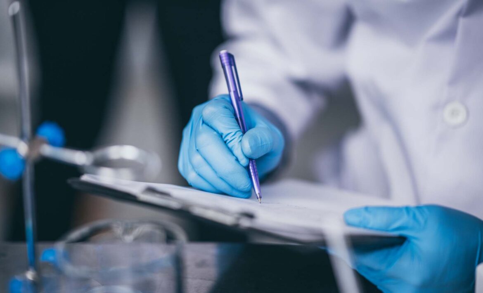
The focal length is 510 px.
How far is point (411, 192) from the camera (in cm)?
66.2
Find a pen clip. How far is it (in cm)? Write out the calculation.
Pixel: (236, 76)
Opposite edges: (230, 54), (241, 100)
Span in pixels = √((241 − 230)² + (100 − 54)²) = 47 px
Physical span ≈ 4.5 cm
Distance from the camera = focal length × physical span / span in pixels = 510 × 4.5 / 47 = 48.8 cm
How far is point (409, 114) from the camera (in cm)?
63.1
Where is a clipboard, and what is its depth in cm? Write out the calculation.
Pixel: (230, 216)
Opposite edges: (68, 180), (401, 243)
Span in pixels = √((401 − 68)² + (243 − 180)²) = 339 px
Physical span ≈ 26.8 cm
Distance from the camera = focal length × physical span / span in pixels = 510 × 26.8 / 339 = 40.3 cm
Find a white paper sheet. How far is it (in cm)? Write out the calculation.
Pixel: (275, 204)
Opposite edges: (81, 178), (395, 204)
Span in pixels = √((395 − 81)² + (204 − 178)²) = 315 px
Physical span ≈ 25.4 cm
Distance from the camera = focal length × physical span / span in pixels = 510 × 25.4 / 315 = 41.1 cm
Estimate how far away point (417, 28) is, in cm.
62.5
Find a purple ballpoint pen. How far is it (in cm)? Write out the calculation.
Pixel: (237, 109)
Opposite edges: (224, 50), (260, 202)
Span in pixels = √((260 − 224)² + (202 − 50)²) = 156 px
Physical span ≈ 14.7 cm
Distance from the camera = focal length × physical span / span in pixels = 510 × 14.7 / 156 = 48.1 cm
